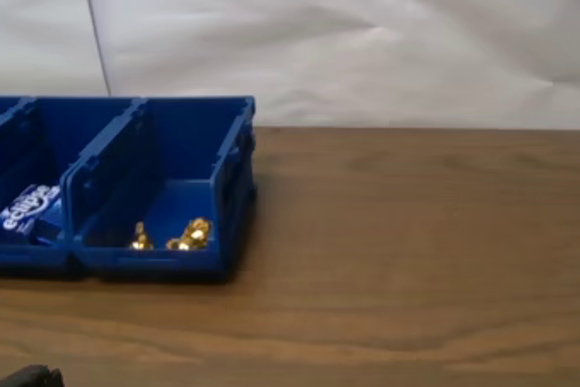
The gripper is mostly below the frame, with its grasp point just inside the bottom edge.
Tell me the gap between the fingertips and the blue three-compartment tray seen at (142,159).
39.8 centimeters, roughly.
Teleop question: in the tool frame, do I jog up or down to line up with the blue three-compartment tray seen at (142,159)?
Move the gripper down.
